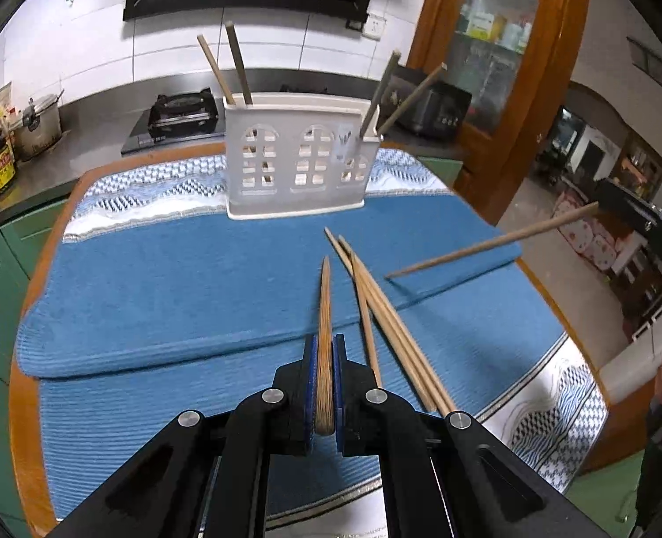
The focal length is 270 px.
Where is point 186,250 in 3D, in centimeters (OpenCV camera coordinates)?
(-15.8, -2.0, 26.9)

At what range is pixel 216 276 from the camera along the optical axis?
255mm

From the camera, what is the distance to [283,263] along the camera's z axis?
28.4cm

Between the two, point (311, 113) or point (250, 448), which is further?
point (311, 113)

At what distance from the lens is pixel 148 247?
260 mm

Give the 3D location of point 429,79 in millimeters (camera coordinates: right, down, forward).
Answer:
(100, -193, 214)

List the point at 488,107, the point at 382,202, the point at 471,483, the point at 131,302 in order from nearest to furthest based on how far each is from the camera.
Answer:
the point at 471,483 < the point at 131,302 < the point at 382,202 < the point at 488,107

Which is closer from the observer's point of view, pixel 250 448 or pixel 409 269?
pixel 250 448

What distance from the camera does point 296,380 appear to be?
88 millimetres

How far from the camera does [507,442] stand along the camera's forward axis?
7.39 inches

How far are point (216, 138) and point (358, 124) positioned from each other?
0.418m

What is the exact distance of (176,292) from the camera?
0.230 m

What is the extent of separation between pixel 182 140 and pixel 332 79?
0.743 meters

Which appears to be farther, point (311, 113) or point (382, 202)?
point (382, 202)

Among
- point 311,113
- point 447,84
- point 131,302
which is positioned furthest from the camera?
point 447,84

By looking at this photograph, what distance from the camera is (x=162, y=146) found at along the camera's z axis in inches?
19.11

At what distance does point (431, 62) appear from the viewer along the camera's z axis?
91.1 centimetres

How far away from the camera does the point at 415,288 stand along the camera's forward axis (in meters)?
0.292

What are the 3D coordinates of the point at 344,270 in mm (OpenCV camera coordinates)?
(14, 2, 293)

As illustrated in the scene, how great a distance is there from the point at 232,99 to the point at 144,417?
12.20 inches

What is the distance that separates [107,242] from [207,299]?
0.172m

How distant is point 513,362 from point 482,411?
85 mm

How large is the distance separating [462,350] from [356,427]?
0.774ft
